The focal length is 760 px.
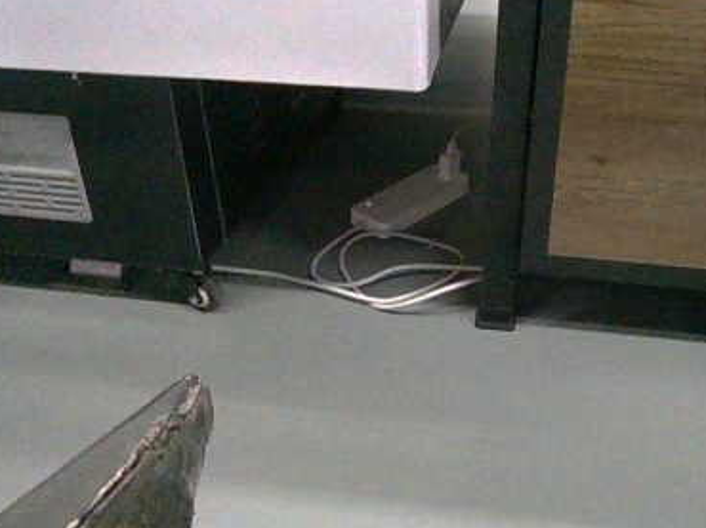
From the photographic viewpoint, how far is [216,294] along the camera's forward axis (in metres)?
1.019

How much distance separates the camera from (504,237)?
2.904 ft

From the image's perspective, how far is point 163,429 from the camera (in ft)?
0.291

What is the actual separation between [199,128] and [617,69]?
50.8cm

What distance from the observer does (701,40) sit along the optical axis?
2.358 ft

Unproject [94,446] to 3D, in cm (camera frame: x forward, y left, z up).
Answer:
(8.7, 2.8, -2.0)

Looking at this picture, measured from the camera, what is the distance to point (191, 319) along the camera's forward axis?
991mm

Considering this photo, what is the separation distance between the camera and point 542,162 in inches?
32.52

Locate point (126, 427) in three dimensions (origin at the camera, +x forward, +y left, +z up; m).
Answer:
(0.089, 0.025, -0.018)

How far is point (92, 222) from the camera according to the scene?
1.014 m

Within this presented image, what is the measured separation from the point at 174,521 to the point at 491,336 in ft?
2.794

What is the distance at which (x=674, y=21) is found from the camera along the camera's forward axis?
0.715m

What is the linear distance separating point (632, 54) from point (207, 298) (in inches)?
23.37

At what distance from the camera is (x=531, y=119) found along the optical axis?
802mm

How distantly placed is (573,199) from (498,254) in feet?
0.367

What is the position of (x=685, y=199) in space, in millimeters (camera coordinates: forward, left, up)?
(812, -372, 73)
